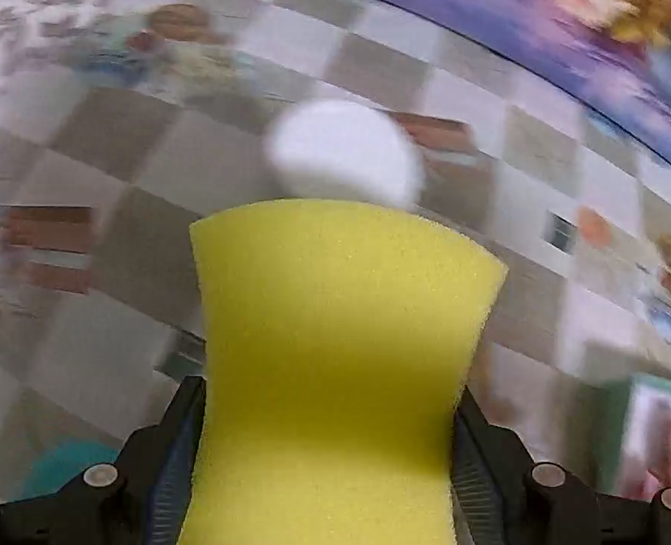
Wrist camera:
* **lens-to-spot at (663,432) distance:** 24.3 cm
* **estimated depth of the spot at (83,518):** 6.1 cm
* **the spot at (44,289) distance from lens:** 20.5 cm
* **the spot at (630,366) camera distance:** 25.8 cm
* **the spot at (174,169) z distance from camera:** 24.4 cm
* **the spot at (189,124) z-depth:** 25.6 cm
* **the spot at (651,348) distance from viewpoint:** 26.7 cm
